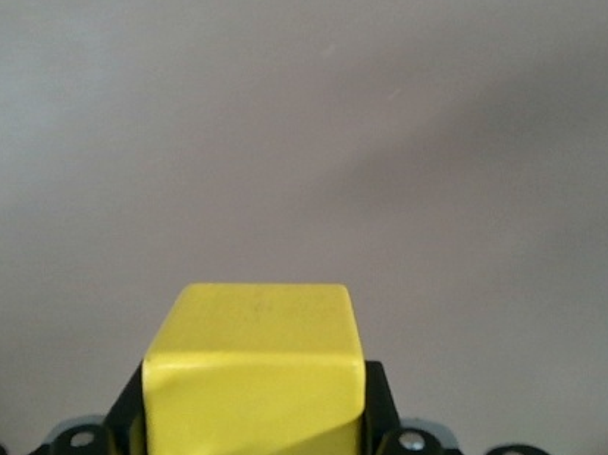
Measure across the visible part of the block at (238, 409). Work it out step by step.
Actual span ≈ 5.1 cm
Opposite edges: (146, 409), (363, 409)
Apparent span = 363 - 146 = 217 px
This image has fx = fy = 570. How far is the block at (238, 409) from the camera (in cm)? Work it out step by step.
Distance from the camera = focal length × actual span / apparent span = 570 × 5.1 / 217 = 13.4 cm
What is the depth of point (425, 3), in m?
0.47
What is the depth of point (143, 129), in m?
0.48
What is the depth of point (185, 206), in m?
0.49
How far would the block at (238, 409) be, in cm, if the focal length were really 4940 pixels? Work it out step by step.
Distance from the camera = focal length × actual span / apparent span = 4940 × 5.1 / 217 = 116.1 cm
